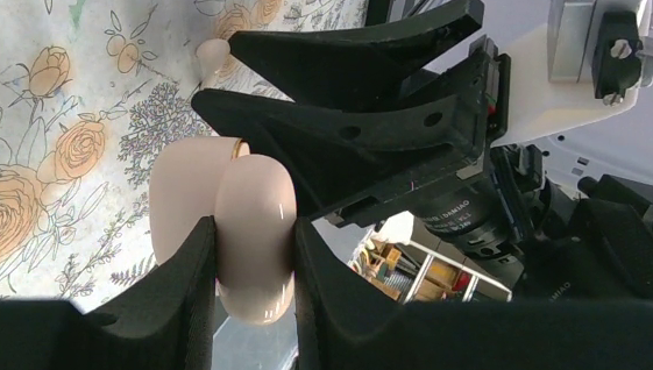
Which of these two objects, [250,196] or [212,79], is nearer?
[250,196]

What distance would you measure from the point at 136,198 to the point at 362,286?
0.183m

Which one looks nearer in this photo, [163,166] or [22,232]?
[163,166]

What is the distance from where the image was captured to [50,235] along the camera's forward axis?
19.9 cm

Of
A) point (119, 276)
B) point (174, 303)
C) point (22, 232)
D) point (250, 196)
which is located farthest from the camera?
point (119, 276)

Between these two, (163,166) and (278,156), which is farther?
(278,156)

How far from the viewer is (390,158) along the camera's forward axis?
0.200 metres

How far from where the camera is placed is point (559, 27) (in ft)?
0.560

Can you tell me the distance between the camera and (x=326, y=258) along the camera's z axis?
4.32 inches

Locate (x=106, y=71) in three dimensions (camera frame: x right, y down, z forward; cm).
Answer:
(-8.8, -4.5, 18.9)

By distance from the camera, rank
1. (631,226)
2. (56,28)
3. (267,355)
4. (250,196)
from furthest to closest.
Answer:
1. (267,355)
2. (631,226)
3. (56,28)
4. (250,196)

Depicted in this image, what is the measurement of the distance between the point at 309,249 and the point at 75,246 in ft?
0.490

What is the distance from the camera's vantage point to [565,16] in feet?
0.550

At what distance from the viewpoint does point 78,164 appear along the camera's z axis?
0.645 feet

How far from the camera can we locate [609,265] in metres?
0.210

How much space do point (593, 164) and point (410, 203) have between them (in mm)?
318

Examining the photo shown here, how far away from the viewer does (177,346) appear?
2.71 inches

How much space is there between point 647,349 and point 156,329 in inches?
2.01

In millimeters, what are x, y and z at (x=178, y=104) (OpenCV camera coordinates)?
(-75, -41, 244)

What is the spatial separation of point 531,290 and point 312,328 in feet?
0.538

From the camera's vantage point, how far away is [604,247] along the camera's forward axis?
216mm

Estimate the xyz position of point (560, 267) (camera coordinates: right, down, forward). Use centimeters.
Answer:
(9.6, 3.4, 22.1)

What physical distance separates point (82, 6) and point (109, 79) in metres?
0.035
